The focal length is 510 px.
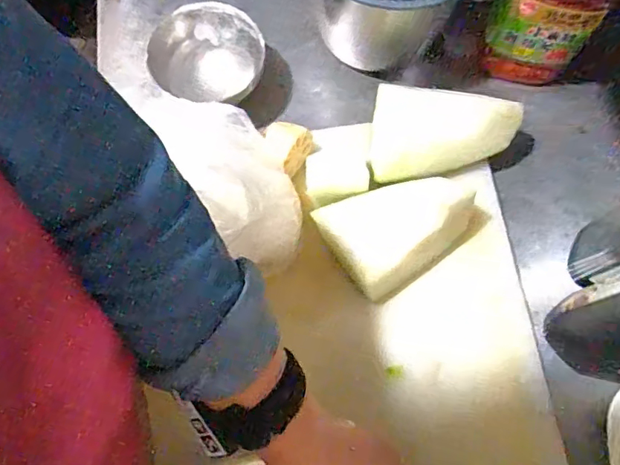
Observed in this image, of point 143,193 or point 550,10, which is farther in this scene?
point 550,10

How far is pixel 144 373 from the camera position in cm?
26.8

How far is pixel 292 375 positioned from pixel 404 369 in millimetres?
198

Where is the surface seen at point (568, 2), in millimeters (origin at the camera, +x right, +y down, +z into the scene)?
(245, -218, 508)

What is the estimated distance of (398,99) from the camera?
0.544 meters

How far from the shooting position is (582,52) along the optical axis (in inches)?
22.08

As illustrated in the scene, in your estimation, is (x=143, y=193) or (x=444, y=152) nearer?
(x=143, y=193)

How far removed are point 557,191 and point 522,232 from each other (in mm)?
68

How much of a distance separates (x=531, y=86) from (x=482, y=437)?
15.83 inches

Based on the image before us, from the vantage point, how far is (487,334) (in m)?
0.499

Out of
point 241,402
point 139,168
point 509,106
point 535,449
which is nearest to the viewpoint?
point 139,168

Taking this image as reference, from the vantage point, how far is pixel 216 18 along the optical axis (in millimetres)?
571

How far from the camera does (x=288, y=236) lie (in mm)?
468

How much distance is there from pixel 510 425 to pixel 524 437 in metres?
0.015

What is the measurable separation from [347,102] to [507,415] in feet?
1.189

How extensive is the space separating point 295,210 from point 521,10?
0.303m

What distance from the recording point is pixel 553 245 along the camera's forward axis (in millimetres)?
550

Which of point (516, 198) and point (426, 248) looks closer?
point (426, 248)

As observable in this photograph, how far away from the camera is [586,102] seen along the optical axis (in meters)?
0.596

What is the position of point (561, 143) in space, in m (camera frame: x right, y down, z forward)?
(0.281, -0.099, 0.589)

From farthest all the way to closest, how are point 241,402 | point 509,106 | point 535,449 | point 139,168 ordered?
point 509,106 > point 535,449 > point 241,402 > point 139,168

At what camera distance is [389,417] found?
473mm

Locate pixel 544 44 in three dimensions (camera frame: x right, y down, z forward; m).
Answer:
(0.247, -0.197, 0.559)
